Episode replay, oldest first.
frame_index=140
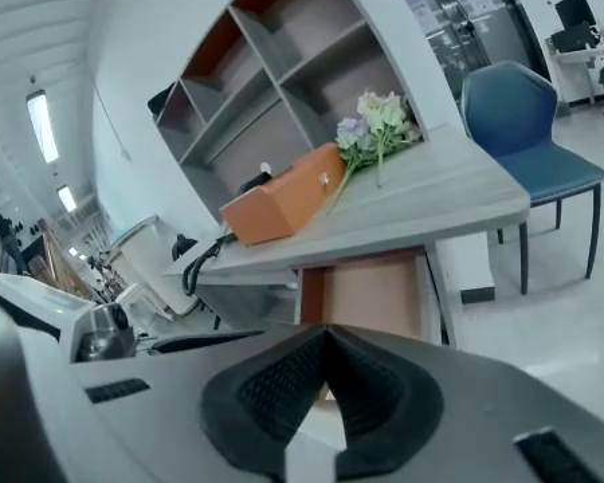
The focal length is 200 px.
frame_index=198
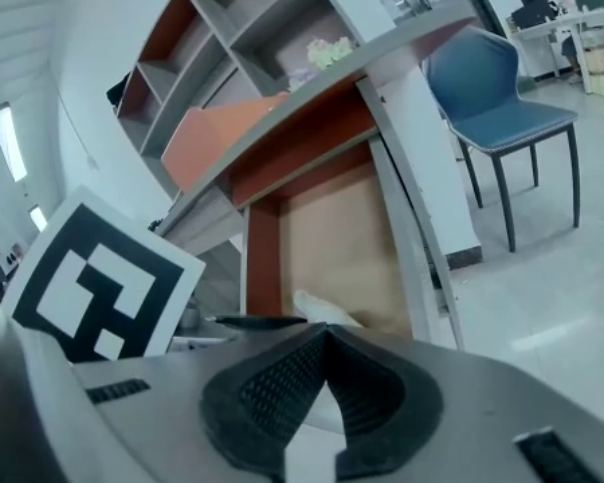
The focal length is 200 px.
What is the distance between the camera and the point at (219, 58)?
442 mm
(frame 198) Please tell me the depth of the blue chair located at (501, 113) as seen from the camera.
461 mm
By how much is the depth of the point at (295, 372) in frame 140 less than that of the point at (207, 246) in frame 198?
284 mm
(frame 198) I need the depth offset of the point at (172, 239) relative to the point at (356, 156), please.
185 mm
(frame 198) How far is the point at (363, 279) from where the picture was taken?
198 mm
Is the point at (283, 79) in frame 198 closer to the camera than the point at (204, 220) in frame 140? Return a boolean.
true
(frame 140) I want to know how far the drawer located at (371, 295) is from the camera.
288 mm
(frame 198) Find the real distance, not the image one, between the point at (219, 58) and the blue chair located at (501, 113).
1035 mm
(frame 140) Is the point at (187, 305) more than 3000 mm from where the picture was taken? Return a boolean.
false
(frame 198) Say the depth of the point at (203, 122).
207 mm
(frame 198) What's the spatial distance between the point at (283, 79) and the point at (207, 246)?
486 mm
